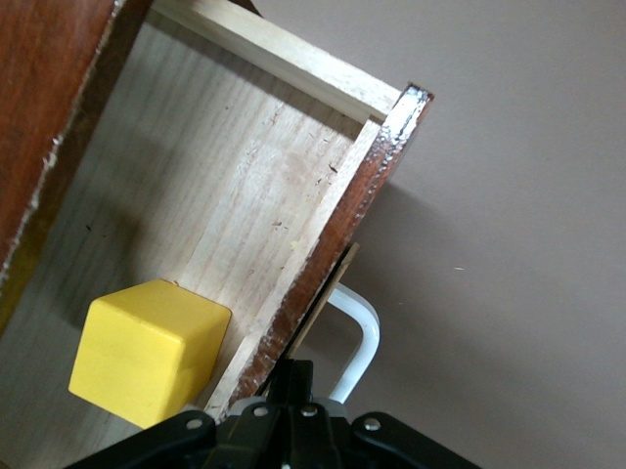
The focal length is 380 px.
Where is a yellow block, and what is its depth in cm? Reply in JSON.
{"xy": [149, 352], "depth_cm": 14.7}
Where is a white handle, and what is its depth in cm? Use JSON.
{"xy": [369, 334], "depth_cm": 21.6}
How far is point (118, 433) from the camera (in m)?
0.202
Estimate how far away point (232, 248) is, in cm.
17.9
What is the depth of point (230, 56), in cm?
16.4
